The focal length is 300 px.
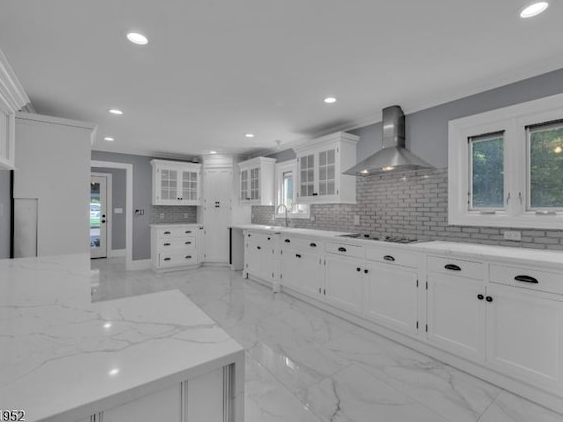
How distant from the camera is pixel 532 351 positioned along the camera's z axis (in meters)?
1.99

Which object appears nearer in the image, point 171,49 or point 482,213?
point 171,49

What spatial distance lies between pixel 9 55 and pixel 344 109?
10.3ft

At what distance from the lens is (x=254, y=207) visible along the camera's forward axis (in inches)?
262

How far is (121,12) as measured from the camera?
190cm

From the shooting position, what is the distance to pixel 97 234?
25.7 feet

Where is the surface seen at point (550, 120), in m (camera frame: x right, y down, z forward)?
(2.26, -0.76, 2.42)

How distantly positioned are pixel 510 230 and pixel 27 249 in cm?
488

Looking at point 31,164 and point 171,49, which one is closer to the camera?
point 171,49

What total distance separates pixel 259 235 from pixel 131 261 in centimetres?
306

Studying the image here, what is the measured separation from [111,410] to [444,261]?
2.53 m

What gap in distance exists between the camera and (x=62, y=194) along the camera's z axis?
3493 millimetres

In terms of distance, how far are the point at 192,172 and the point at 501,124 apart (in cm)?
563

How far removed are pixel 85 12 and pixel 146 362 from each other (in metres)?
2.17

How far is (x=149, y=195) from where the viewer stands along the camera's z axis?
652 cm

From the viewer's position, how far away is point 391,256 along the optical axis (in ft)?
9.56

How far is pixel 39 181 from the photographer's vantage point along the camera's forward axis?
3.38m

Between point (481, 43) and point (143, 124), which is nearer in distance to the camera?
point (481, 43)

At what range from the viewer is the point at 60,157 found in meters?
3.49

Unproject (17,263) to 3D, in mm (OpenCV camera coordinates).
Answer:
(-1797, 358, 2092)

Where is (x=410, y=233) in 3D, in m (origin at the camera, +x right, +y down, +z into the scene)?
(1.51, 0.26, 3.42)

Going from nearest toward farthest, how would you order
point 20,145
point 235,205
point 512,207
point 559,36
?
point 559,36
point 512,207
point 20,145
point 235,205

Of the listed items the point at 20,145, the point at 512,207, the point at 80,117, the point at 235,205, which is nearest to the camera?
the point at 512,207
